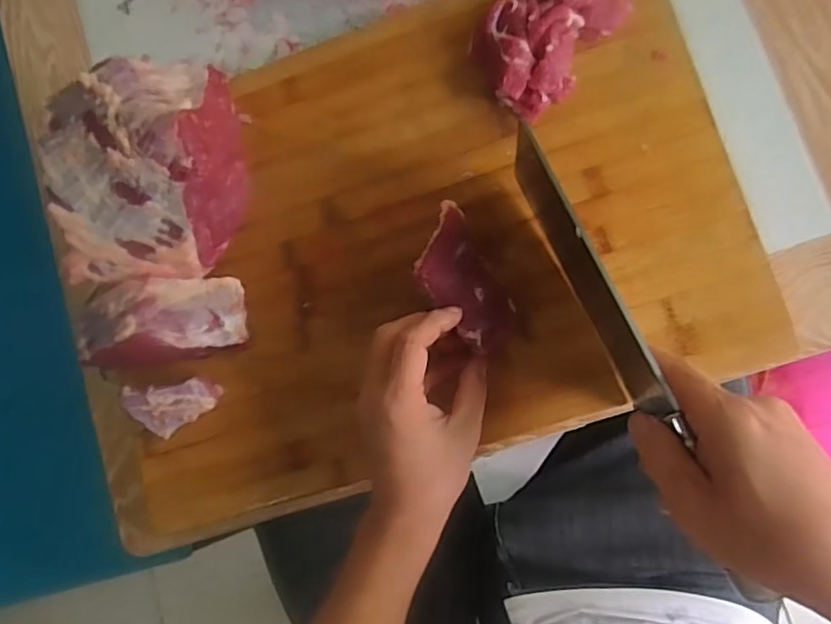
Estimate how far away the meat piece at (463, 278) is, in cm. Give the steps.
Edges: (440, 205), (508, 336)
Physical span ≈ 9.8 cm
Apparent span = sqrt((508 - 440)^2 + (336 - 205)^2) = 148 px
Focal length ≈ 600 px
Depth = focal length * physical span / apparent span = 600 * 9.8 / 148 = 39.7 cm
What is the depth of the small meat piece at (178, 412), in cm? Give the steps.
Edges: (122, 406), (222, 394)
Physical span ≈ 7.8 cm
Apparent span = sqrt((222 - 122)^2 + (406 - 394)^2) = 101 px
Depth = focal length * physical span / apparent span = 600 * 7.8 / 101 = 46.3 cm
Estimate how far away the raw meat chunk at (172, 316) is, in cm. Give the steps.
Edges: (76, 328), (247, 316)
Physical span ≈ 12.9 cm
Apparent span = sqrt((247 - 76)^2 + (328 - 316)^2) = 171 px
Depth = focal length * physical span / apparent span = 600 * 12.9 / 171 = 45.3 cm
